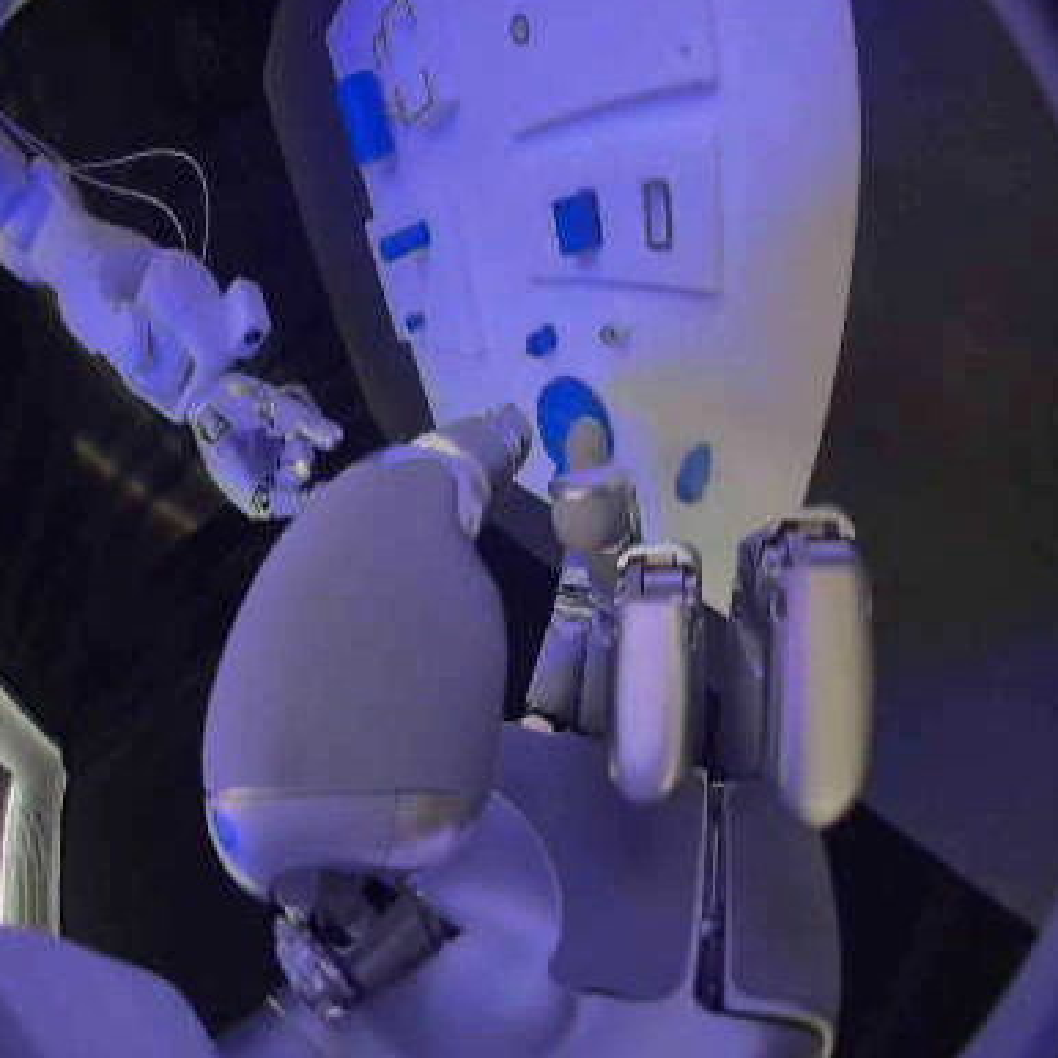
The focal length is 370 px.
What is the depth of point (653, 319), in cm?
16.6
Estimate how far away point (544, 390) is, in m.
0.25
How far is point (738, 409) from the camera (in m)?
0.15
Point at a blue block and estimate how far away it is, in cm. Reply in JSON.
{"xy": [579, 212], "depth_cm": 14.7}
